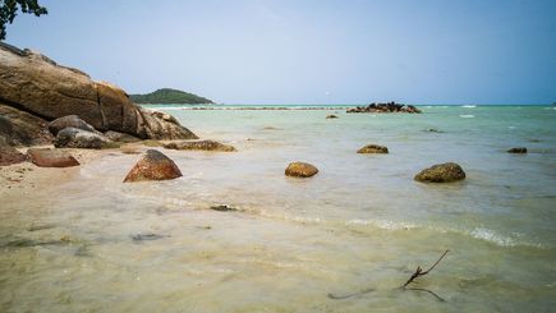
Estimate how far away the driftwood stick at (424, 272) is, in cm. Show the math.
Edges: (401, 287), (449, 250)
True span ≈ 43.0 cm
Apparent span = sqrt((449 - 401)^2 + (287 - 250)^2) = 61 px
Focal length ≈ 400 px
Distance from the camera = focal length * true span / apparent span = 400 * 43.0 / 61 = 282.0 cm
